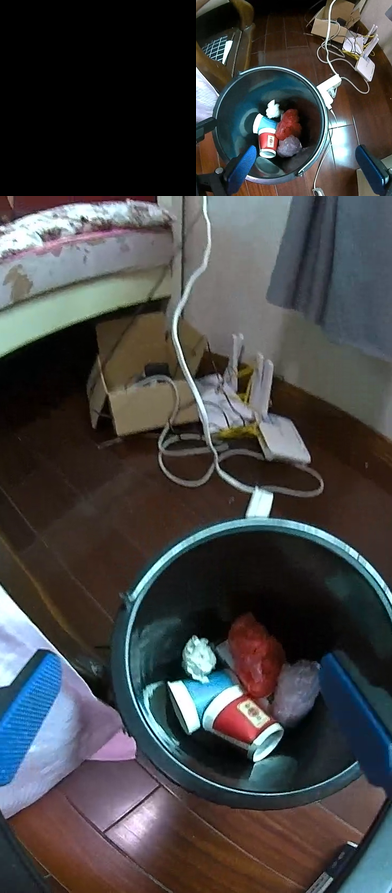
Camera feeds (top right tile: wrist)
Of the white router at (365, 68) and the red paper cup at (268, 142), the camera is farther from the white router.
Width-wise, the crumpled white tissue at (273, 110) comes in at five centimetres.
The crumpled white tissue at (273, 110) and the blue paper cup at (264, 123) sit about six centimetres from each other.
